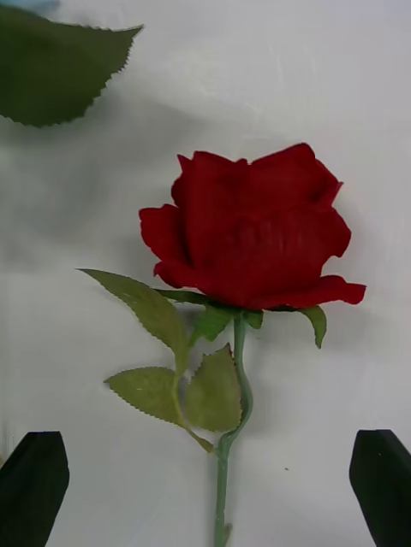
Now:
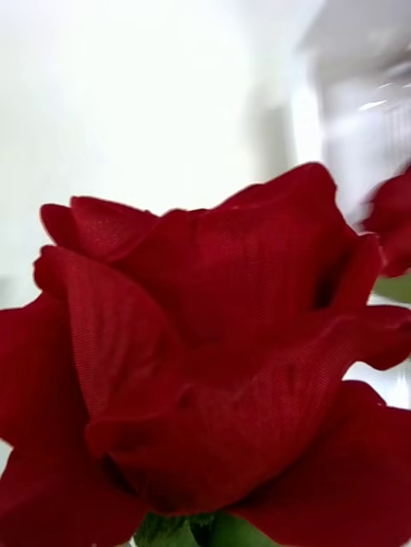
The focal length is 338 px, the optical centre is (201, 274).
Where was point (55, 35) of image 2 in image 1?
out of view
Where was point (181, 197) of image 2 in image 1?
out of view
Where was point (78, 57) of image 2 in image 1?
out of view
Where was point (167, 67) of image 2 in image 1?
out of view
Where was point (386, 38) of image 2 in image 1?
out of view
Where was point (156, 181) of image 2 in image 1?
out of view
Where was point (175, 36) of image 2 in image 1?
out of view
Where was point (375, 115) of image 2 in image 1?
out of view
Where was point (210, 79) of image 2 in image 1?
out of view
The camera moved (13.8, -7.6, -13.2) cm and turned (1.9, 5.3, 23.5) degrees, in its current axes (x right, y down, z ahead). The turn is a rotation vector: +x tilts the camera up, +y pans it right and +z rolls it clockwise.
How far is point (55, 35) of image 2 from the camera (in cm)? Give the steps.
Match in image 1: out of view, so can't triangulate
Depth ~ 27.9 cm
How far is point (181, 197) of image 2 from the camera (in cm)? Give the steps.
Match in image 1: out of view, so can't triangulate
Depth ~ 27.8 cm
